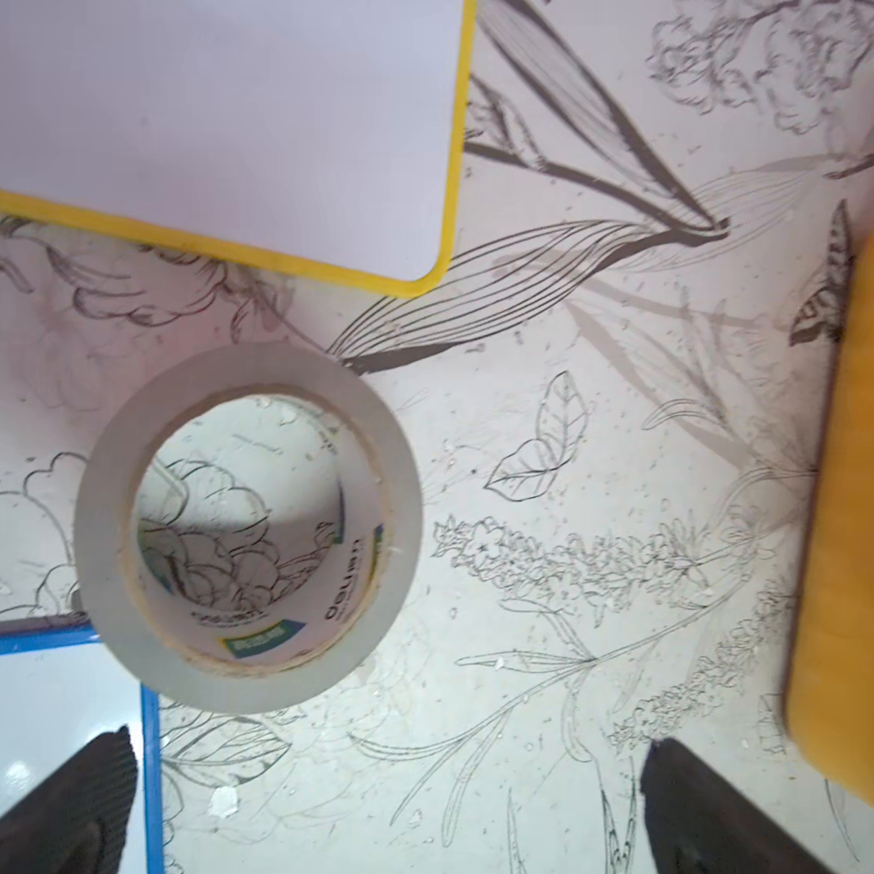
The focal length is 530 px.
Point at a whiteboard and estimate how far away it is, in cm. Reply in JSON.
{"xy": [255, 123], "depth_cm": 19.2}
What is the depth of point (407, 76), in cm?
21.2
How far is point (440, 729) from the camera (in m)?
0.244
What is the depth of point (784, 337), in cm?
31.1
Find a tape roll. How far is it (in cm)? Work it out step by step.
Position in the image: (255, 658)
Opposite edges: (75, 542), (420, 515)
Apparent size = √((420 − 75)² + (542 − 515)²) = 346 px
Actual size ≈ 9.9 cm
Depth = focal length × actual size ÷ apparent size = 530 × 9.9 ÷ 346 = 15.2 cm
